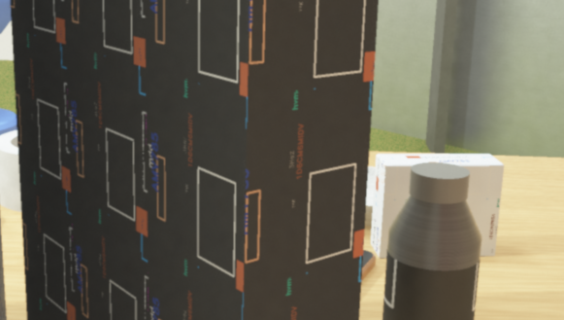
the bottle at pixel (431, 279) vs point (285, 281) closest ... point (285, 281)
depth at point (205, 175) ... 11.9 inches
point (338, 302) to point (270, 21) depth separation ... 2.1 inches
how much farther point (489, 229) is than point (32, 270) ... 6.2 inches
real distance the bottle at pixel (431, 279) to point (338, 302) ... 4.1 inches
